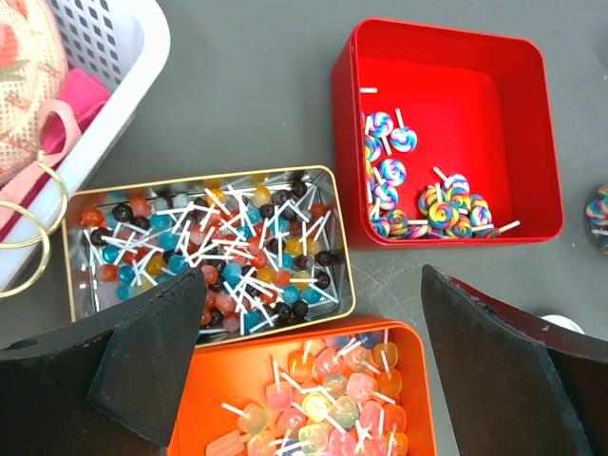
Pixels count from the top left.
Q: Tell me the width of the red tray seen at (x=469, y=90) in the real world.
A: 28.4 centimeters
B: 61.7 centimeters
C: 19.3 centimeters
D: 41.9 centimeters
A: C
Q: Where along the depth axis is the red tray seen at (x=469, y=90), counting from the camera?
A: 37.7 centimeters
B: 16.6 centimeters
C: 25.0 centimeters
D: 11.0 centimeters
A: A
Q: How far is the orange tray seen at (x=233, y=374) to the red tray seen at (x=469, y=90)?
A: 214.8 centimeters
B: 117.5 centimeters
C: 35.1 centimeters
D: 64.2 centimeters
A: C
